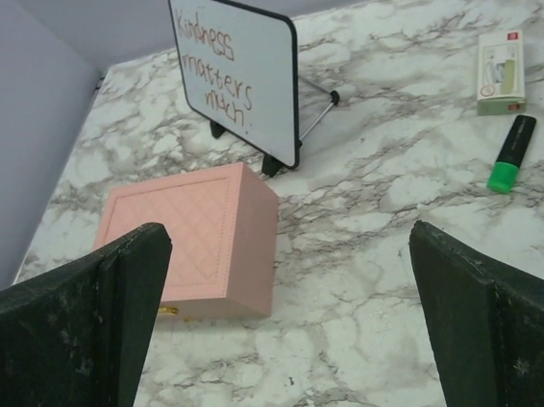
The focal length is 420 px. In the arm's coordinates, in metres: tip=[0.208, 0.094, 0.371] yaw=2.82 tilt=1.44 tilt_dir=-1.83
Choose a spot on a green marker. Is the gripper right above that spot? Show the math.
Green marker: at (513, 150)
Going straight down, the gripper lands at: (434, 365)
Offset right in the image ≈ 0.130 m
Offset up in the image ≈ 0.224 m
Image right, in the arm's axes = (cos(yaw), sin(yaw)) = (cos(2.82), sin(2.82)) = (-0.949, 0.316)
Image up, in the arm's axes = (-sin(yaw), cos(yaw)) = (-0.316, -0.949)
Move = offset right × image right + offset up × image up = 0.130 × (-0.949, 0.316) + 0.224 × (-0.316, -0.949) = (-0.194, -0.171) m
Target = tip + move = (0.208, 0.094) + (-0.194, -0.171) = (0.014, -0.077) m
Length of the move = √((-0.194)² + (-0.171)²) = 0.259 m
Lined up (within 0.02 m)? 0.259 ≥ 0.02, so no
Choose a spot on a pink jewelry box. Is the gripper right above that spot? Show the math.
Pink jewelry box: at (213, 204)
Going straight down, the gripper lands at: (434, 365)
Offset right in the image ≈ -0.220 m
Offset up in the image ≈ 0.181 m
Image right, in the arm's axes = (cos(yaw), sin(yaw)) = (cos(2.82), sin(2.82)) = (-0.949, 0.316)
Image up, in the arm's axes = (-sin(yaw), cos(yaw)) = (-0.316, -0.949)
Move = offset right × image right + offset up × image up = -0.220 × (-0.949, 0.316) + 0.181 × (-0.316, -0.949) = (0.152, -0.241) m
Target = tip + move = (0.208, 0.094) + (0.152, -0.241) = (0.360, -0.147) m
Length of the move = √(0.152² + (-0.241)²) = 0.285 m
Lined up (within 0.02 m)? 0.285 ≥ 0.02, so no
